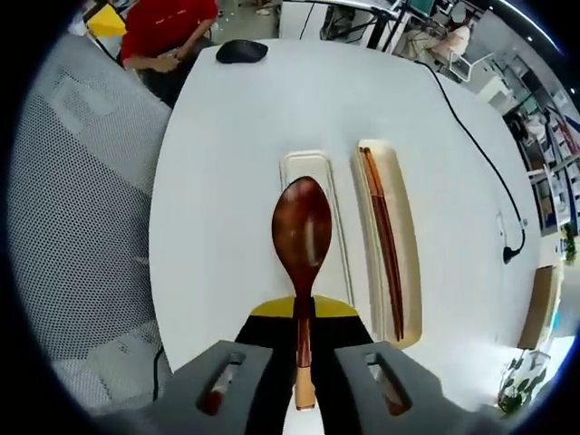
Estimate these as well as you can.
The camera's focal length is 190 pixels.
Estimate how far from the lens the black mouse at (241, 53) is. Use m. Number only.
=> 0.246
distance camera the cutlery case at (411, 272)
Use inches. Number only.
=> 6.9
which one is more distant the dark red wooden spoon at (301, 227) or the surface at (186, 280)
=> surface at (186, 280)
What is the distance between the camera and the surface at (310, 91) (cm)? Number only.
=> 24.7
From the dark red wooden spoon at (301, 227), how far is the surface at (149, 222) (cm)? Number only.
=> 21.5
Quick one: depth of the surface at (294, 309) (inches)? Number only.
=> 3.5
